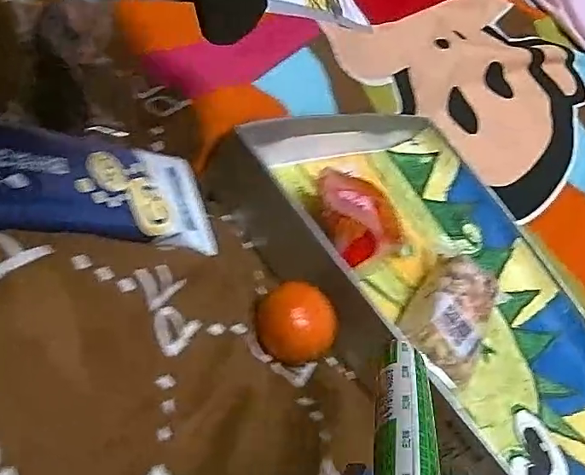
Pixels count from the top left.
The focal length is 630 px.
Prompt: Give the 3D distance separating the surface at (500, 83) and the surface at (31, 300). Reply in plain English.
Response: Straight line: 54 centimetres.

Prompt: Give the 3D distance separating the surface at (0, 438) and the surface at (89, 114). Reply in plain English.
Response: Straight line: 14 centimetres.

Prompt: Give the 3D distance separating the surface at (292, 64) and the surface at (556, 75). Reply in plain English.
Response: Straight line: 38 centimetres.

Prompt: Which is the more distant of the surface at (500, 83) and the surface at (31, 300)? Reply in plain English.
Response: the surface at (500, 83)

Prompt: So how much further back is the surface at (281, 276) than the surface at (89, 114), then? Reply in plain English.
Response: Estimated 6 centimetres.

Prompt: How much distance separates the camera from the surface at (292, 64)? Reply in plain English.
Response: Somewhere near 39 centimetres.

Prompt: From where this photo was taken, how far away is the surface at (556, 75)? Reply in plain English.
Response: I'd estimate 64 centimetres.

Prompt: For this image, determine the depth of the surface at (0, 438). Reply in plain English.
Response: 13 centimetres from the camera.

